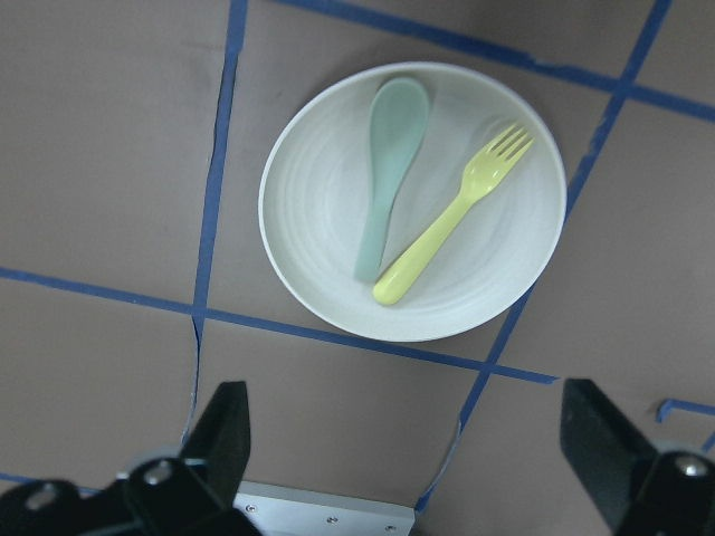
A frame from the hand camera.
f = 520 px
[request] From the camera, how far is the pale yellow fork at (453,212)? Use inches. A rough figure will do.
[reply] approx. 14 inches
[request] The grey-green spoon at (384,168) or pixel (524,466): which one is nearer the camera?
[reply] the grey-green spoon at (384,168)
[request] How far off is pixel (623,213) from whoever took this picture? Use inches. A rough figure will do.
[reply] approx. 15 inches
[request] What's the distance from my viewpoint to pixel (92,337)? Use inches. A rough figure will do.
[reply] approx. 16 inches
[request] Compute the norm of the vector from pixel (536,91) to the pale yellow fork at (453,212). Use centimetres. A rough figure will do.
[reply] approx. 9 centimetres
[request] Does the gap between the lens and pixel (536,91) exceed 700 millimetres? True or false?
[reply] false
